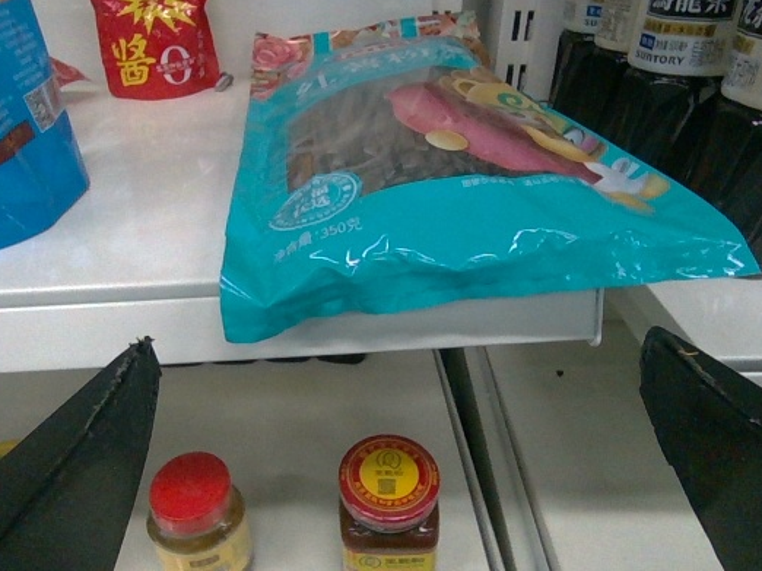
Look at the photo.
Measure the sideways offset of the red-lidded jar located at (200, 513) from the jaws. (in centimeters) left: 10.0 cm
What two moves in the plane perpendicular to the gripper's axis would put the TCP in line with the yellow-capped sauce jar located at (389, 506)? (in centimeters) right: 2.3 cm, down: 28.0 cm
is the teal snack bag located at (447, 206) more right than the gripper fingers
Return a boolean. true
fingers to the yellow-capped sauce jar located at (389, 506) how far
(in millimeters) ~326 mm
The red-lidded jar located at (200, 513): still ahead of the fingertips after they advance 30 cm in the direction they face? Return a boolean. false
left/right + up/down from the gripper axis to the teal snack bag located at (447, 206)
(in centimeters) right: 3.4 cm, down: 3.8 cm
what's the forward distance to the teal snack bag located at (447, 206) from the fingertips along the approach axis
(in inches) ~5.1 in
